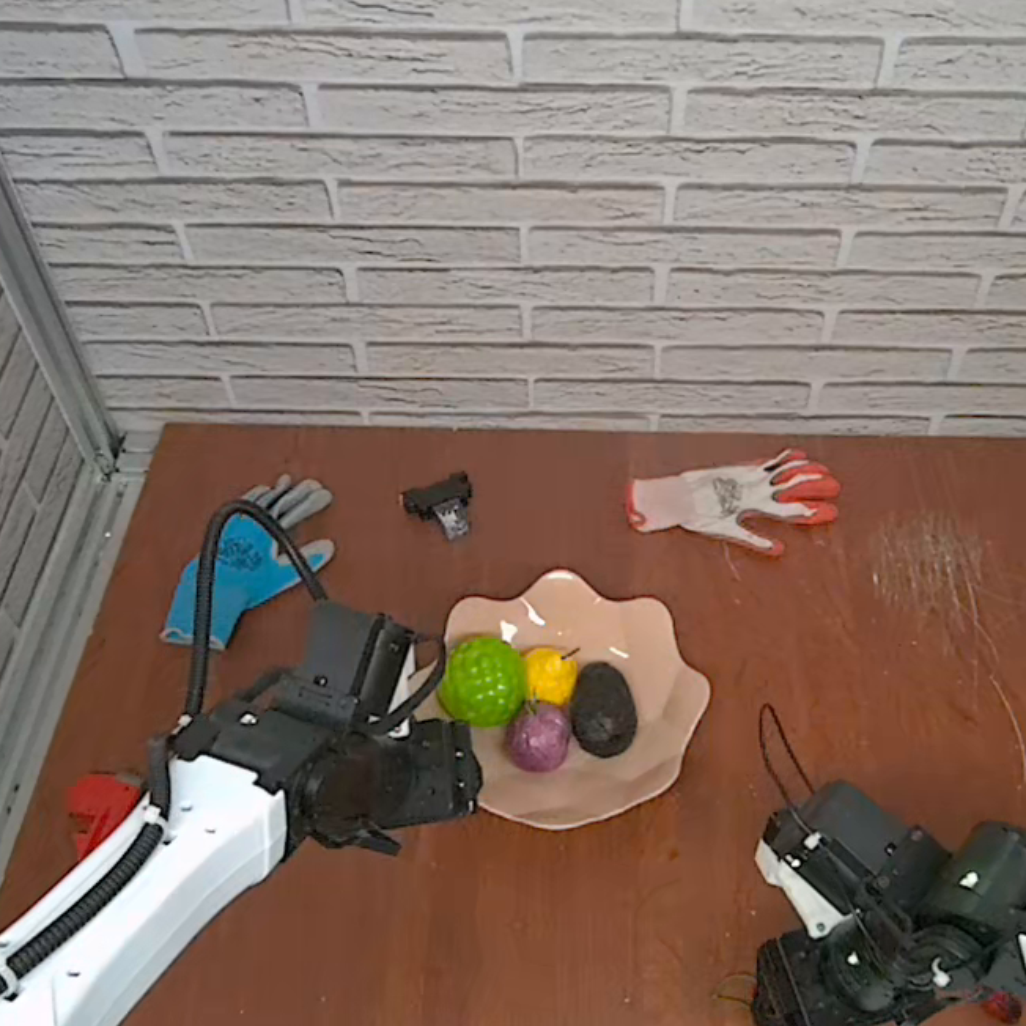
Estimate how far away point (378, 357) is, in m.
1.198
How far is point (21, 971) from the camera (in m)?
0.453
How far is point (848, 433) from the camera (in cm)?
127.8
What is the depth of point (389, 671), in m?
0.693
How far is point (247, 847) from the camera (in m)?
0.559
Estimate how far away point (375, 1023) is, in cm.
85.6
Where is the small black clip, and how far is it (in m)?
(449, 504), 1.165 m
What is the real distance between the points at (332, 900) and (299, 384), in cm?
56.5
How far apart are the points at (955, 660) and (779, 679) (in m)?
0.172
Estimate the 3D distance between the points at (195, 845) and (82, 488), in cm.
84.6
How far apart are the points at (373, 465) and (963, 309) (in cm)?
63.8
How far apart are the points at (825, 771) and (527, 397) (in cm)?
51.7
